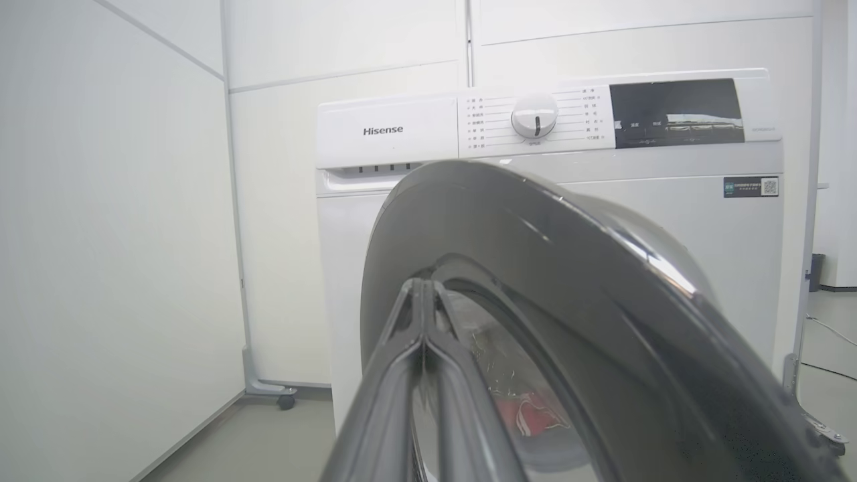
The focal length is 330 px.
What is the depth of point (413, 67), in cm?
76.8
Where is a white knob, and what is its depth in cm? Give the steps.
Pixel: (537, 111)
Edges: (534, 94), (534, 138)
Size in pixels = 138 − 94 = 44 px
Real size ≈ 5.3 cm
Depth = focal length × real size / size in pixels = 330 × 5.3 / 44 = 39.8 cm
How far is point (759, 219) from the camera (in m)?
0.347
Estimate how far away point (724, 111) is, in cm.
34.1
